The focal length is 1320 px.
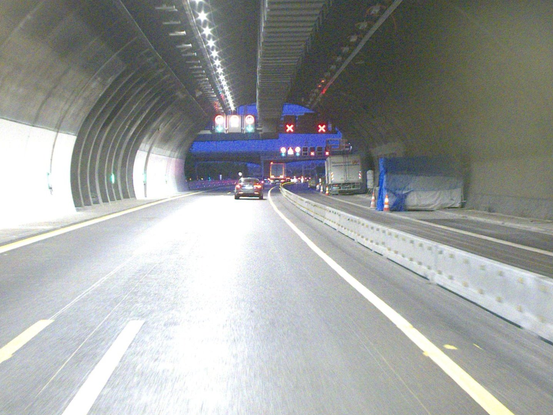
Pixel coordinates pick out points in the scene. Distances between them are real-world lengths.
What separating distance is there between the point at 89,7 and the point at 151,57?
19440mm

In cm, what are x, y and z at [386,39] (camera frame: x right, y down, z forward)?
(472, -715, 5654)

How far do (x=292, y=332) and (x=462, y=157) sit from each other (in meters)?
46.6

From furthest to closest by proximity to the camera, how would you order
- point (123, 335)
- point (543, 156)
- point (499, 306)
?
point (543, 156) → point (499, 306) → point (123, 335)

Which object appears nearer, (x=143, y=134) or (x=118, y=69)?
(x=118, y=69)

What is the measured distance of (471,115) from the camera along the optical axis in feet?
189

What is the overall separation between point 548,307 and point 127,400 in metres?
4.93

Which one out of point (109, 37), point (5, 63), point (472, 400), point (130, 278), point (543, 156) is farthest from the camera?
point (543, 156)

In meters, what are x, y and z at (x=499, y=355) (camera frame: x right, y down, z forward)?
(1.91, 1.26, 11.36)

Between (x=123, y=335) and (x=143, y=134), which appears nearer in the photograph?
(x=123, y=335)

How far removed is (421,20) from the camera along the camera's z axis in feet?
157

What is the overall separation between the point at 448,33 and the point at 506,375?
37.9m

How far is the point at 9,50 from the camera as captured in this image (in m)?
30.7

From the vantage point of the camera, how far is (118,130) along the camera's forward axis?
6057cm

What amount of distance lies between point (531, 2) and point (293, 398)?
28432 millimetres

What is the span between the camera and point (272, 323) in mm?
13563

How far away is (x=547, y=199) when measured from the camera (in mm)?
44931

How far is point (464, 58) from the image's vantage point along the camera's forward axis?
4911 centimetres

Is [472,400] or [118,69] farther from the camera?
[118,69]

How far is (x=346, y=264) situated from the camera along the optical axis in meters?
22.6

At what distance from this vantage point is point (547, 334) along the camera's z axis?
40.2 ft

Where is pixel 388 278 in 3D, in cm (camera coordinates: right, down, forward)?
(166, 104, 1956)

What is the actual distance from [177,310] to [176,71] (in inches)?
1909
